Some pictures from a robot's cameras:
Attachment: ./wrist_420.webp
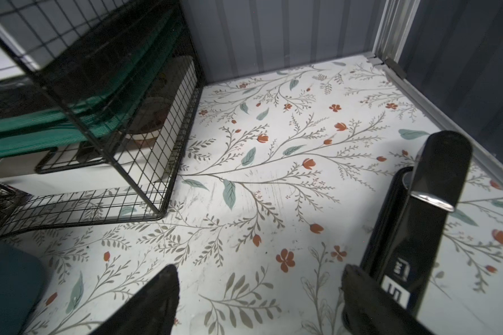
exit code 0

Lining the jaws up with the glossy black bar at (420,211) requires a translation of 10.9 centimeters to the right and 0.2 centimeters up.
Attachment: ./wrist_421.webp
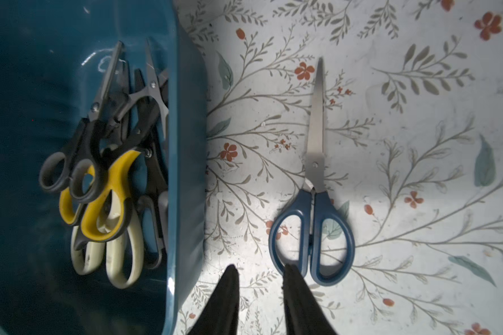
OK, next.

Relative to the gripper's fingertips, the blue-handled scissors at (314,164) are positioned 4.1 centimeters to the right, 1.9 centimeters up and 7.9 centimeters forward.
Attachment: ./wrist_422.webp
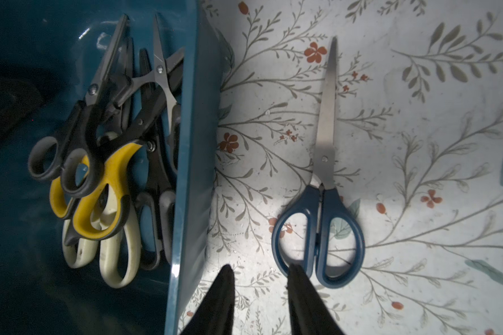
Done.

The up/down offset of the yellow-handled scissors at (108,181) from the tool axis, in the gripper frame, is 0.9 centimeters up.
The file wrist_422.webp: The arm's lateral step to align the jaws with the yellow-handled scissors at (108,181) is 12.5 centimeters to the left.
